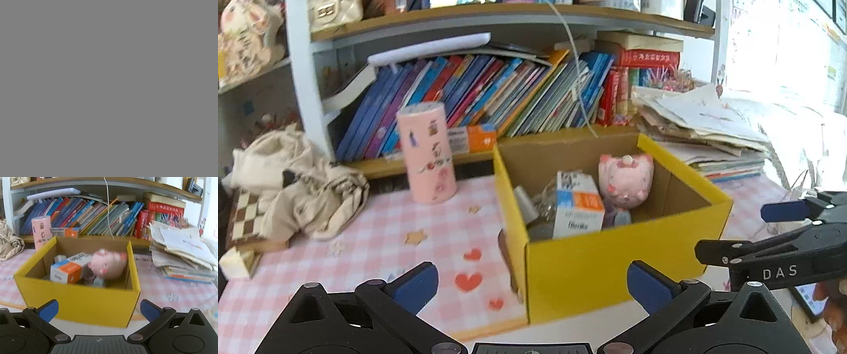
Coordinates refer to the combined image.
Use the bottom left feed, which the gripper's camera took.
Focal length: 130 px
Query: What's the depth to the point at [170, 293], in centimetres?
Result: Its depth is about 36.2 cm.
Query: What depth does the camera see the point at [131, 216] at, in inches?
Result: Close to 22.2 in.
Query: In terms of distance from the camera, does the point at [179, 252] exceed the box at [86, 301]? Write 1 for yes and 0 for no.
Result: 1
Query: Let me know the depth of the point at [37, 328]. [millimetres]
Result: It's about 56 mm away.
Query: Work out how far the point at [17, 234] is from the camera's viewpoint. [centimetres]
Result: It's roughly 55.9 cm from the lens.
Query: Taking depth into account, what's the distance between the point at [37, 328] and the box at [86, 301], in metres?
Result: Around 0.158 m.
